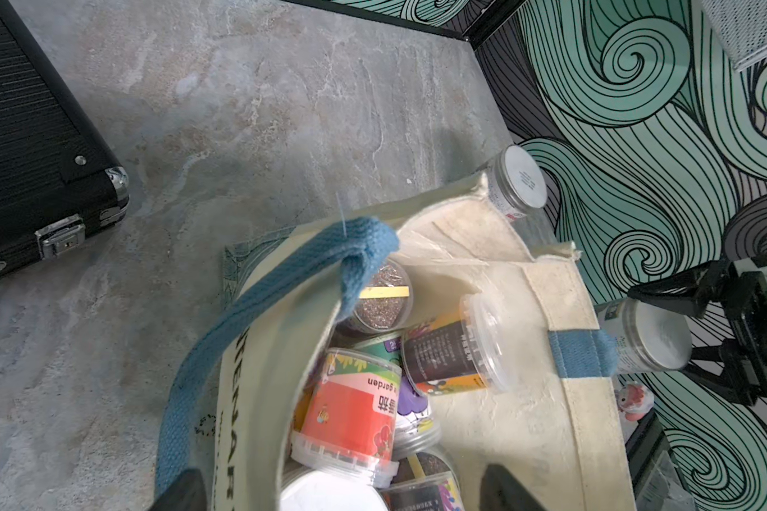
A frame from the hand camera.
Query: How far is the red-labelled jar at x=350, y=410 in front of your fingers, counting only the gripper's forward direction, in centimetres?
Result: 10.8
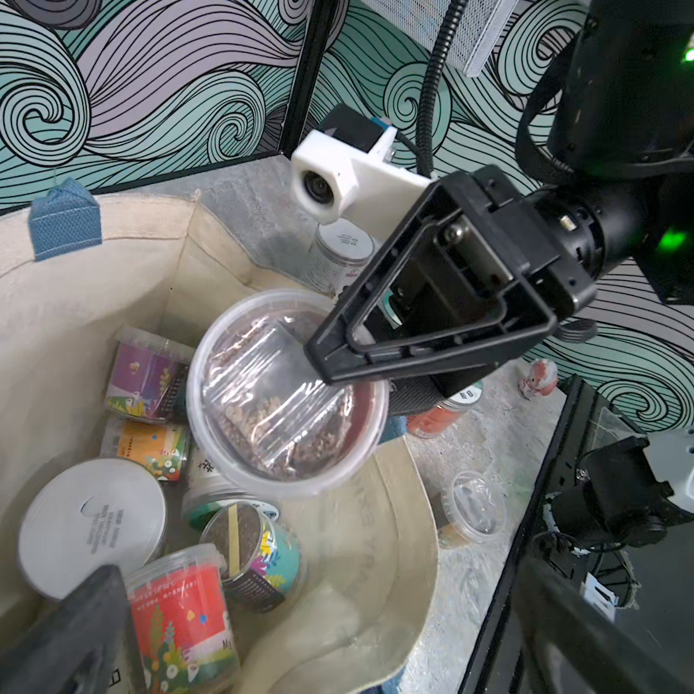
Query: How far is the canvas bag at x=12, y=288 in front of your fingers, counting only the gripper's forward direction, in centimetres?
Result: 14.9
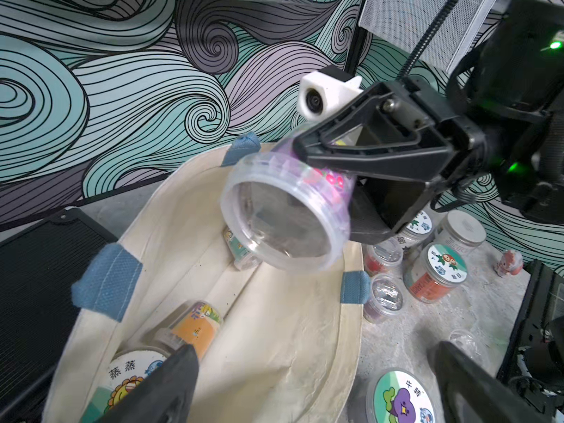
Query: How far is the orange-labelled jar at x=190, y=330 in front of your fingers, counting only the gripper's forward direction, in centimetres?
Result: 15.4
